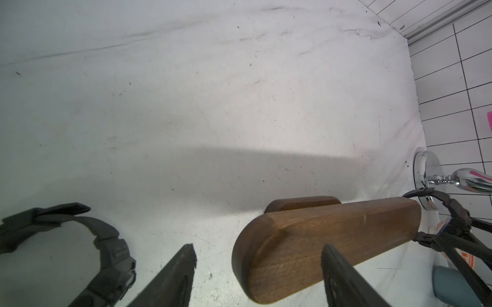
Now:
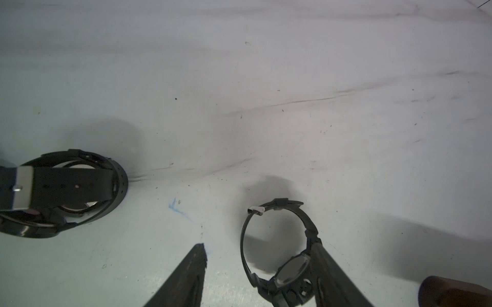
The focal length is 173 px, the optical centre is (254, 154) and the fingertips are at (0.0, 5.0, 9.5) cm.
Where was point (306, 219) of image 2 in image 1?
[98, 226]
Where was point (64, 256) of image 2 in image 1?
out of view
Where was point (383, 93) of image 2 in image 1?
[201, 33]
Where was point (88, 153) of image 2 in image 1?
out of view
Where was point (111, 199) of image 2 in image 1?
out of view
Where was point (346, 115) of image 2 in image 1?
[152, 66]
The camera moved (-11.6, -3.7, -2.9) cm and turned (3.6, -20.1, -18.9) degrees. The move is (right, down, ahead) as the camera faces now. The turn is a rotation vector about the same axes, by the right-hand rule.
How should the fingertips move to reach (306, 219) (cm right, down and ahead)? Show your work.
In image 1: (98, 226)
Lens distortion: small
With the camera's turn undone = (98, 226) rotated by (-3.6, 20.1, 18.9) degrees = (170, 186)
Disparity in x = 170 − 306 = -136 px
Pixels from centre = 170 − 254 = -84 px
Depth = (focal length × move right − pixels from centre × move ahead) ÷ disparity = (173 × (-11.6) − (-84) × (-2.9)) ÷ (-136) = (-2006.8 − 243.6) ÷ (-136) = -2250.4 ÷ (-136) = 16.5 cm
Right of the camera ≈ 4.9 cm
Down from the camera ≈ 5.8 cm
From the fingertips = (right, down, depth) − fingertips = (4.9, 5.8, 16.5) − (0.0, 5.0, 9.5) = (4.9, 0.8, 7.0) cm
Is that point where the fingertips would close? no
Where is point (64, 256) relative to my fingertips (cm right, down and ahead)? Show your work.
In image 1: out of view, so can't triangulate
Depth by eye ≈ 13.7 cm
Right of the camera ≈ -15.1 cm
Down from the camera ≈ 7.6 cm
From the fingertips = (right, down, depth) − fingertips = (-15.1, 7.6, 13.7) − (0.0, 5.0, 9.5) = (-15.1, 2.6, 4.2) cm
Is that point where the fingertips would close? no
